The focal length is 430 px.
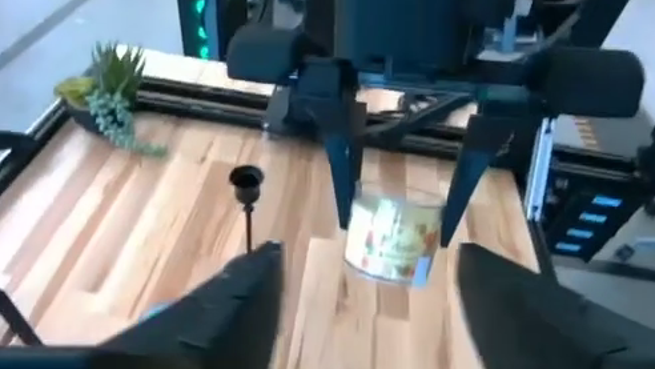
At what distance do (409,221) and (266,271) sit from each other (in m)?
0.14

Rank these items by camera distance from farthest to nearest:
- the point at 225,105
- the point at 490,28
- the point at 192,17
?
1. the point at 192,17
2. the point at 225,105
3. the point at 490,28

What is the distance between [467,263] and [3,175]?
66.8 cm

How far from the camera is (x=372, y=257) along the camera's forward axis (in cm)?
22.0

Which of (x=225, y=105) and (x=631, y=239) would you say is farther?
(x=631, y=239)

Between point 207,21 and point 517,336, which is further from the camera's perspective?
point 207,21

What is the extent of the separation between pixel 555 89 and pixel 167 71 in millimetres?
764

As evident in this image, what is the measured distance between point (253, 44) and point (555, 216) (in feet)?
2.46

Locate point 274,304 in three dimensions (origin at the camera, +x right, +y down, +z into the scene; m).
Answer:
(-0.012, 0.027, 0.095)

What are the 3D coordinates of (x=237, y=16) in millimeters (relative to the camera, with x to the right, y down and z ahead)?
(-427, -797, 2073)

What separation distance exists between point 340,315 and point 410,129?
13.71 inches

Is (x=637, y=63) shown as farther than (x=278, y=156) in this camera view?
No

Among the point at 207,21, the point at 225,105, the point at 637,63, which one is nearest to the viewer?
the point at 637,63

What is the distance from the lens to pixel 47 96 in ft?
6.79

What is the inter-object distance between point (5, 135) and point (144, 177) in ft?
0.62

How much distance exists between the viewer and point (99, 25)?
2.58 metres

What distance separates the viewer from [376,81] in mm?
229

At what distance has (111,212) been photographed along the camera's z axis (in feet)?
1.88

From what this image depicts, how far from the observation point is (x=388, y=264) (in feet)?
0.71

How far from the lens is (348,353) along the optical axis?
0.47 meters

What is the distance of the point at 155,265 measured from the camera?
1.712 feet

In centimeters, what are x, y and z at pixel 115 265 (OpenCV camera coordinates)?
(-25.4, 9.7, 51.5)

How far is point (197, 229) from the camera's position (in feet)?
1.87
